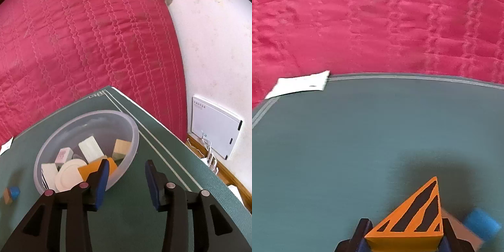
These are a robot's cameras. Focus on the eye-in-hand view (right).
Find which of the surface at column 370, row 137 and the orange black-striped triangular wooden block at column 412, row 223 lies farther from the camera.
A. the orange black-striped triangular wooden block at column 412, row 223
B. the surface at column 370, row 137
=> B
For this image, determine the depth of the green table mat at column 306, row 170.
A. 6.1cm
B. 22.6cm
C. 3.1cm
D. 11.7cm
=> B
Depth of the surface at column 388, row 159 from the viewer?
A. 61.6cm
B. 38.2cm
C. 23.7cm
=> C
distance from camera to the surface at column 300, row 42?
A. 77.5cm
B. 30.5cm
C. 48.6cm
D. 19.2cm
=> C
